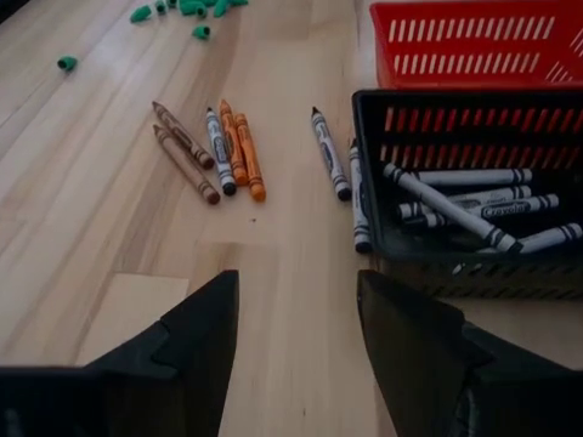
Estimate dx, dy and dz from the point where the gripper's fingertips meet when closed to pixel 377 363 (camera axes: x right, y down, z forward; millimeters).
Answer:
(16, 14, -17)

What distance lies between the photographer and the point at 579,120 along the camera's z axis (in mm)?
225

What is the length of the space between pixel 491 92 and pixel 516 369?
195mm

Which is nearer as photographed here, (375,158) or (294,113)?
(375,158)

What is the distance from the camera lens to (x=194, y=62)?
352mm

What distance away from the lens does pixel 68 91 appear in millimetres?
325

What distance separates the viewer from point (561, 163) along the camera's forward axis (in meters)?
0.243

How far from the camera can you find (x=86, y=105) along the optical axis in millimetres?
311

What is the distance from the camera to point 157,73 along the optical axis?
1.118ft

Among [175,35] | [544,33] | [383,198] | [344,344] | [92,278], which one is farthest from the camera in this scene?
[175,35]

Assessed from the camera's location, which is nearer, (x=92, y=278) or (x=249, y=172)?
(x=92, y=278)

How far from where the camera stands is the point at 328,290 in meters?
0.200

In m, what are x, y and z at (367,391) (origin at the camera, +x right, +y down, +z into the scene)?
(0.032, 0.074, 0.168)

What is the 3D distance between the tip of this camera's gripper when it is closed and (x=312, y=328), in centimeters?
8.4

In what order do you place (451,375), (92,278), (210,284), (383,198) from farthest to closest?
(383,198)
(92,278)
(210,284)
(451,375)

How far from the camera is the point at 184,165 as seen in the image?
254 millimetres

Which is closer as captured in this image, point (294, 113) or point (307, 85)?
point (294, 113)

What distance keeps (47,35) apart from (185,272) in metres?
0.350

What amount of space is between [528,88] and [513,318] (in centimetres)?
12.2

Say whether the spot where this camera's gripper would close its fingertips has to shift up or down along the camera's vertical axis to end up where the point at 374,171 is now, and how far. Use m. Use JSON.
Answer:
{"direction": "up", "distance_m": 0.049}

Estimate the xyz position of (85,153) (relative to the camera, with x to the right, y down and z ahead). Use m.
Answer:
(-0.146, -0.046, 0.271)

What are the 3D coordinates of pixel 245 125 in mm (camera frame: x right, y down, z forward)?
(-33, -66, 278)

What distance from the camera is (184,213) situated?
0.769ft

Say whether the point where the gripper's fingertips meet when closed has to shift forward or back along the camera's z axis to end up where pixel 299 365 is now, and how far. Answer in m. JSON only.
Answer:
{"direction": "forward", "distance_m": 0.065}

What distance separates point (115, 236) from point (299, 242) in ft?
0.348

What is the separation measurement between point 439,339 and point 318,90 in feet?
0.919

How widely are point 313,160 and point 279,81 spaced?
102 mm
